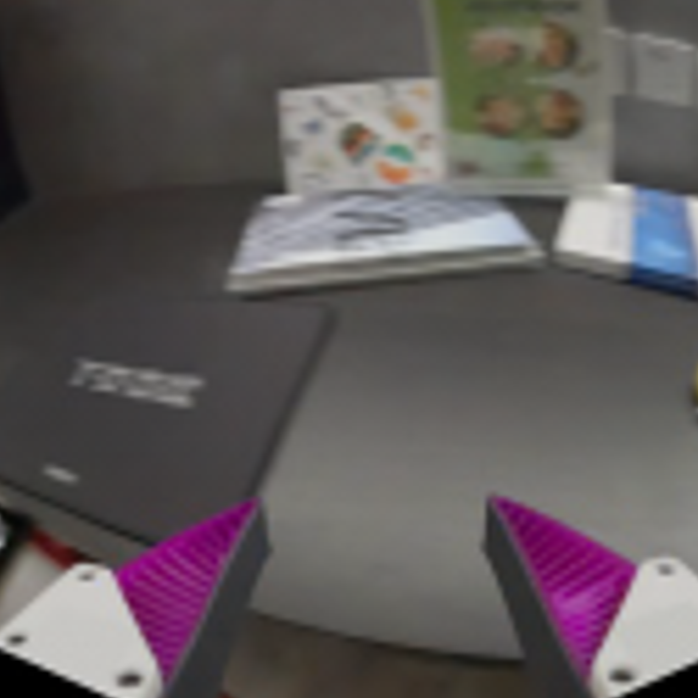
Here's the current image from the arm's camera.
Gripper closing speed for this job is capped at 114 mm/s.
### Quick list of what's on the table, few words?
Dark flat item with white lettering, book-like stacks, upright printed cards

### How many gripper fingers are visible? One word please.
Two

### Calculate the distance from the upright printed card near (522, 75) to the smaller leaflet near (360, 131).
Approx. 232 mm

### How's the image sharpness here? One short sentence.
The picture is low-resolution and blurry, so the printed text can't be read clearly.

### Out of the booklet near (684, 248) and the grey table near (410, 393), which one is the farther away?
The booklet

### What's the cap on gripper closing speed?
114 mm/s

